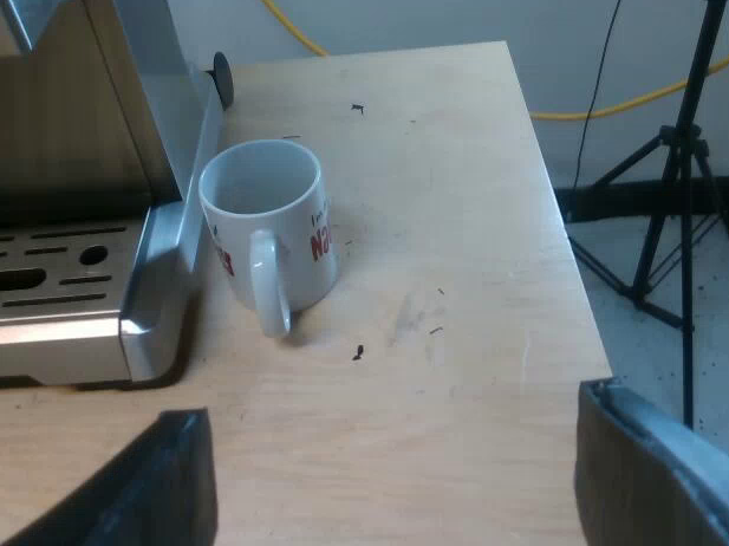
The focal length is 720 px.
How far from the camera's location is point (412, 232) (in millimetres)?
568

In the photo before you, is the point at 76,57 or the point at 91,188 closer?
the point at 76,57

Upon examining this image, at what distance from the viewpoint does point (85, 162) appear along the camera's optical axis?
509 mm

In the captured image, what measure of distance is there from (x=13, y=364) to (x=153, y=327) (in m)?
0.093

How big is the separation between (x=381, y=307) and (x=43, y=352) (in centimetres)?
22.1

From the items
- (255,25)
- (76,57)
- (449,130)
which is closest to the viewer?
(76,57)

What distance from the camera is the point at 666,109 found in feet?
4.495

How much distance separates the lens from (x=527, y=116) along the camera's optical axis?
665 mm

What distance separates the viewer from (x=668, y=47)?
4.218ft

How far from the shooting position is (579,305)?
1.643 ft

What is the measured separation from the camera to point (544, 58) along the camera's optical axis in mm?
1304

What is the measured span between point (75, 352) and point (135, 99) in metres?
0.168

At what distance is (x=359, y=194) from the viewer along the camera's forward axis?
0.605 m

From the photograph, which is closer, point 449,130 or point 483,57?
point 449,130

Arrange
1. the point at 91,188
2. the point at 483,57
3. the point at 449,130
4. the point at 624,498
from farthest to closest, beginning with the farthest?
the point at 483,57 → the point at 449,130 → the point at 91,188 → the point at 624,498

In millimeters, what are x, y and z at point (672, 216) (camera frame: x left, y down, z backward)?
(-622, -113, -1457)

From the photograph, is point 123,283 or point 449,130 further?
point 449,130

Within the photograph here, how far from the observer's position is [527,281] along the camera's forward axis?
52.1 cm

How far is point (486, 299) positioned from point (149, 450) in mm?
431

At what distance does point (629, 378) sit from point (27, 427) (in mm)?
1099

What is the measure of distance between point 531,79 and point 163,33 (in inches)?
36.79

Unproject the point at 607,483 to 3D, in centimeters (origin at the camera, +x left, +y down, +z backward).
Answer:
(-3.4, 3.0, -10.1)

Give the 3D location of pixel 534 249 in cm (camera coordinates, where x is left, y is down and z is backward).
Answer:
(-12.8, -1.7, -54.3)
